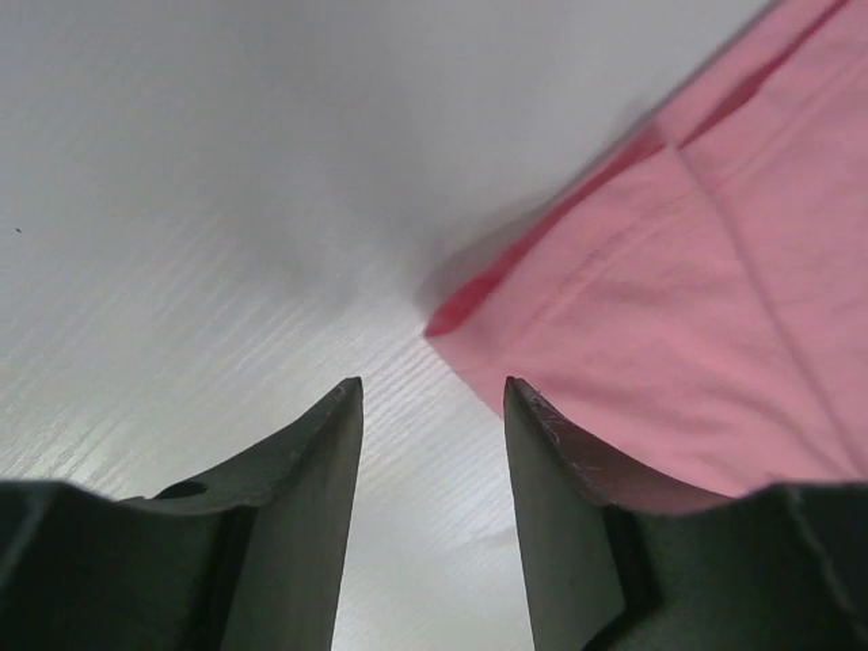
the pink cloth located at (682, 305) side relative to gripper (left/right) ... right
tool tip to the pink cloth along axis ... 41 mm
